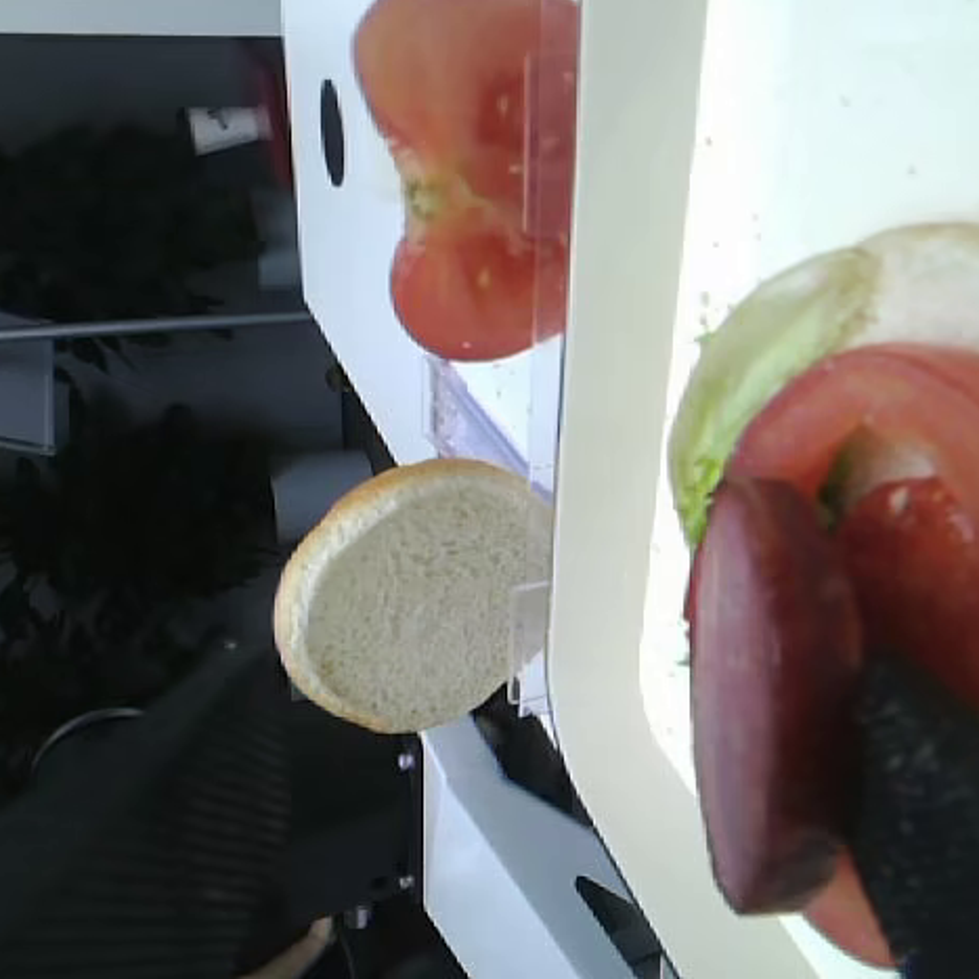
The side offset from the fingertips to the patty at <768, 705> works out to 0.9 in right.
